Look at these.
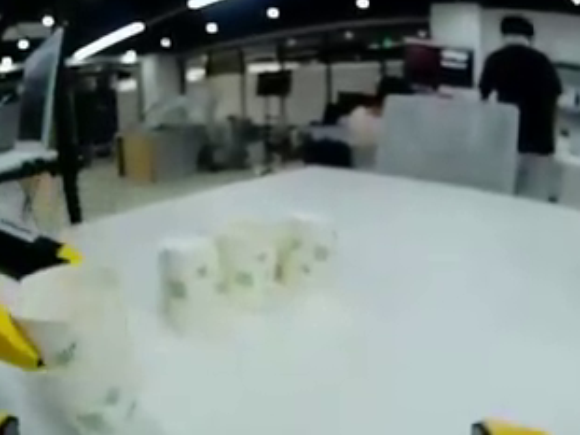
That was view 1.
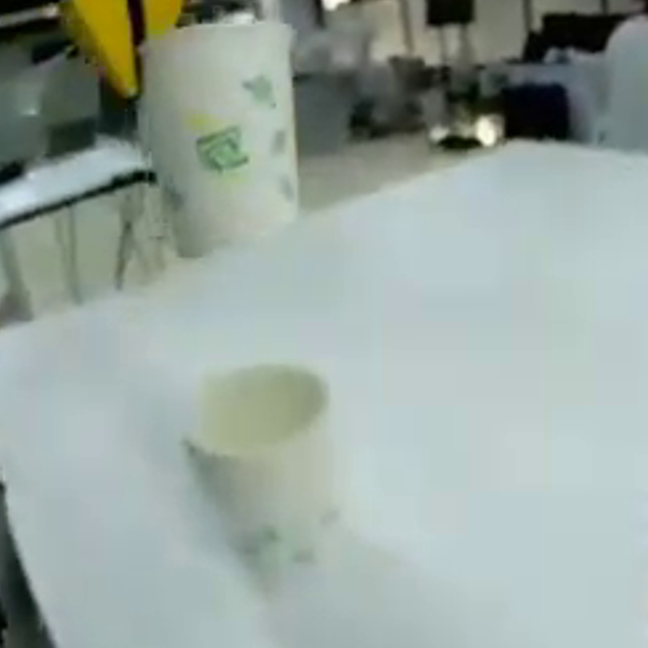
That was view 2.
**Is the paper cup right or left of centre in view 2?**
Left

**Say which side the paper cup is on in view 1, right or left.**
Left

